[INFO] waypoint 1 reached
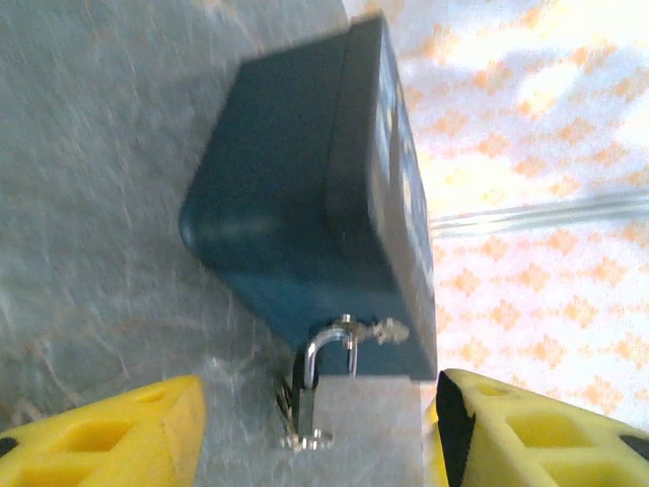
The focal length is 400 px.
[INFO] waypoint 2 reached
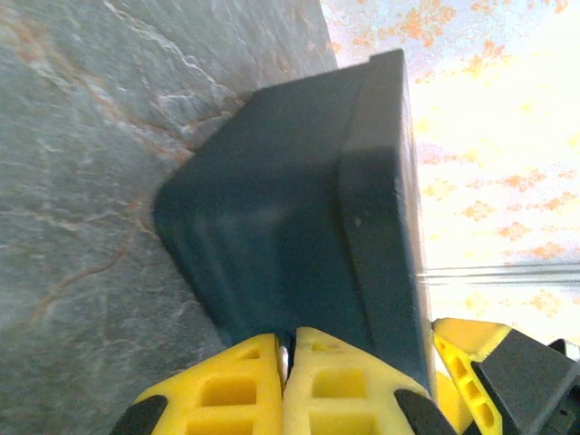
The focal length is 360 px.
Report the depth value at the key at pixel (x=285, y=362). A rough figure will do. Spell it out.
three inches
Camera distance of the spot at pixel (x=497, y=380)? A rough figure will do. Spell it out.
seven inches
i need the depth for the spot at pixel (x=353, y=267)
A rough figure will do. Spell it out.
four inches
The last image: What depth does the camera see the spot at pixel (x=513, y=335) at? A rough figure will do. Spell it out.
seven inches
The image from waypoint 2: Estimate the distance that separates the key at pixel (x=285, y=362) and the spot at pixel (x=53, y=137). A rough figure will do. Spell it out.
three inches
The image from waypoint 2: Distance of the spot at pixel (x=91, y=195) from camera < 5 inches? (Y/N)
Y
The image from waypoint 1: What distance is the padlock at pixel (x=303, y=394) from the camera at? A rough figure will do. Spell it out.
seven inches
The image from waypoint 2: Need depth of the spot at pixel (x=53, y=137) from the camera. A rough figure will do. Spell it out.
three inches
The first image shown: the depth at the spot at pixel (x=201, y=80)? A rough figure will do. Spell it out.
seven inches
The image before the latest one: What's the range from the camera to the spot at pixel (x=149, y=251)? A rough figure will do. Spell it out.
five inches
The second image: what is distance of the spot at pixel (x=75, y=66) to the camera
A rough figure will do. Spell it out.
four inches
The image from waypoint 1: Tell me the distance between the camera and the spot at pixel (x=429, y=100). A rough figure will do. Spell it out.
twenty-four inches
